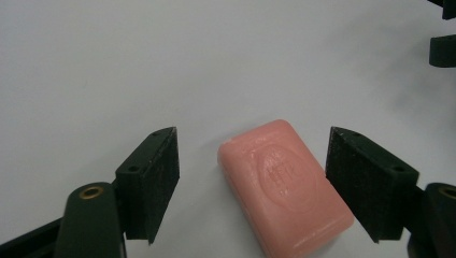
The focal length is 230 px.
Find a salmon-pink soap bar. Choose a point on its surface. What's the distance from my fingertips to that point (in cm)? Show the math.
Where the fingertips would meet: pixel (248, 144), depth ≈ 11.4 cm
Salmon-pink soap bar: pixel (297, 211), depth ≈ 12.3 cm
Forward = object depth - fingertip depth = 12.3 - 11.4 = 0.9 cm
Right of the fingertips ≈ 2.7 cm
Down from the fingertips ≈ 3.6 cm
Total distance = √(forward² + right² + down²) = √(0.9² + 2.7² + 3.6²) = 4.6 cm
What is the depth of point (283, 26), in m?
0.253
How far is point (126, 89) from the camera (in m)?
0.192
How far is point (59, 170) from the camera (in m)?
0.153
